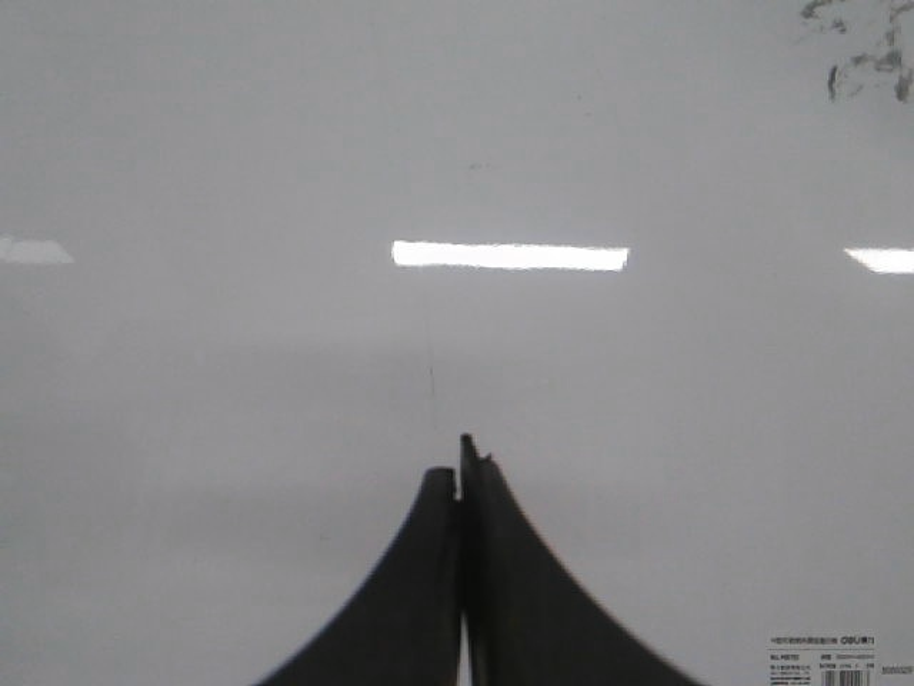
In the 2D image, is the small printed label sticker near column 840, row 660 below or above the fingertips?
below
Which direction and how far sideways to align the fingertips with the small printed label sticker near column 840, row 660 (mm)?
right 161 mm
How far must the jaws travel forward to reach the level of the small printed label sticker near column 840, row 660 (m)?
0.136 m
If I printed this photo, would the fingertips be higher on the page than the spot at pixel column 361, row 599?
yes
